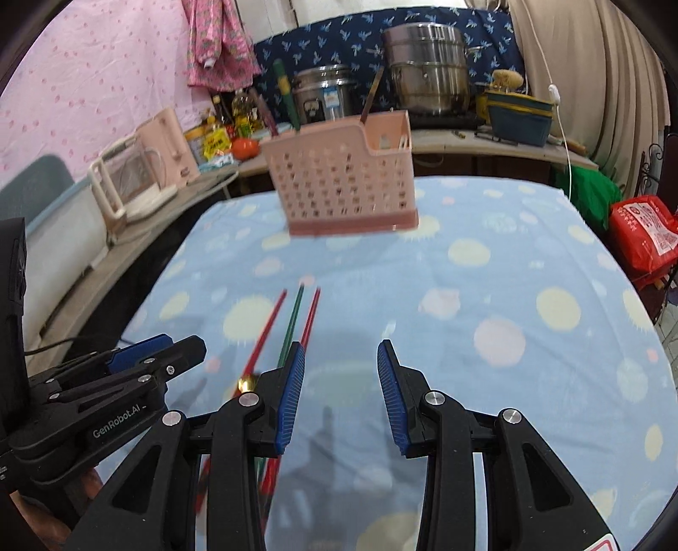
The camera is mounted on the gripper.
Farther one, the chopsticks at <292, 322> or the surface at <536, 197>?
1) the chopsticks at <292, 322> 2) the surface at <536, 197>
2

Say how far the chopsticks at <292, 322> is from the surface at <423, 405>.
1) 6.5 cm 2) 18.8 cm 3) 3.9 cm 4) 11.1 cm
2

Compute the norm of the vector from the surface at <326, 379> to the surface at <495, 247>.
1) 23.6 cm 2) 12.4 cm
1

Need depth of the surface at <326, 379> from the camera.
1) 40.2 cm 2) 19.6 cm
2

